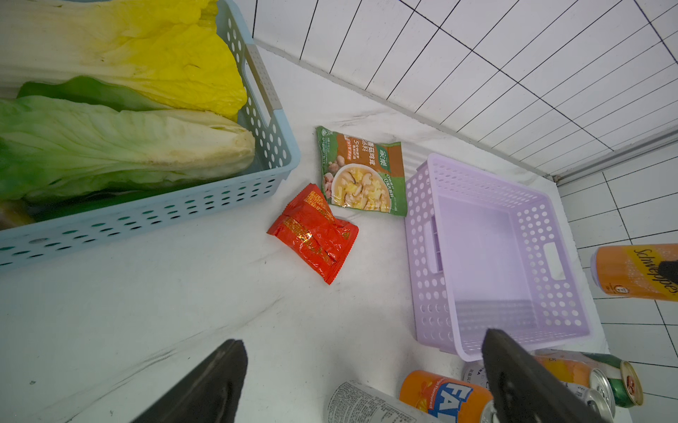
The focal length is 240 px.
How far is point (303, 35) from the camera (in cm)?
38.1
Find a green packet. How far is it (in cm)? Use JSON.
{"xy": [363, 171], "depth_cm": 36.8}
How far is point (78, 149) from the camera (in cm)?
16.1
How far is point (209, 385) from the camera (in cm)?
6.9
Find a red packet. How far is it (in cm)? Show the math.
Pixel: (319, 235)
Endpoints: (287, 205), (346, 255)
Span in pixels = sqrt((346 - 287)**2 + (255 - 205)**2) = 77 px
Real span ~ 9.7 cm
Depth = focal length * real span / span in pixels = 240 * 9.7 / 77 = 30.2 cm
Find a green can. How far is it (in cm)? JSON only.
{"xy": [618, 369], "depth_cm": 33.4}
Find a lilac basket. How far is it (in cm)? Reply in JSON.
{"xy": [491, 272], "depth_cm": 45.5}
